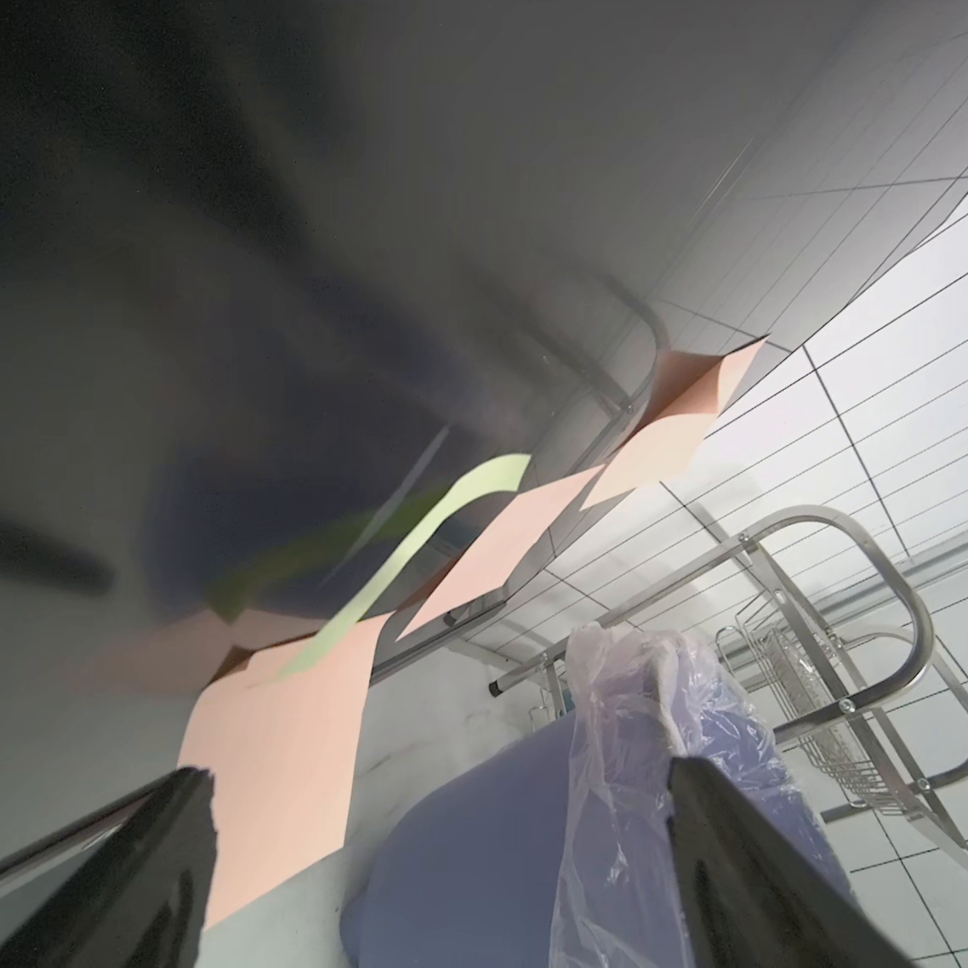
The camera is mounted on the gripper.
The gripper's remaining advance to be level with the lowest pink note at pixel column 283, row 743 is 1.9 in.
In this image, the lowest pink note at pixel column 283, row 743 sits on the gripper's left.
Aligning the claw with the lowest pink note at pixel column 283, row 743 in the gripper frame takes 1.4 in to the left and 2.0 in down.
